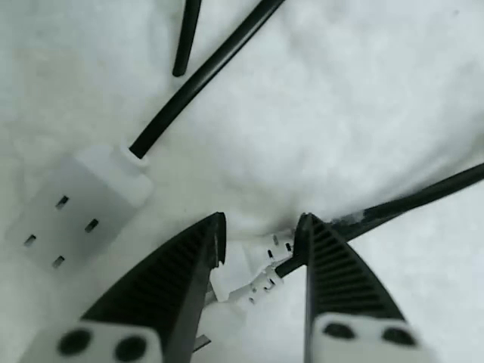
### Guess how far the white plug located at (96, 190) is from the lens.
Around 0.136 metres.

### Estimate the white plug located at (96, 190)'s real width, not how big it looks in the image.
Around 0.034 metres.

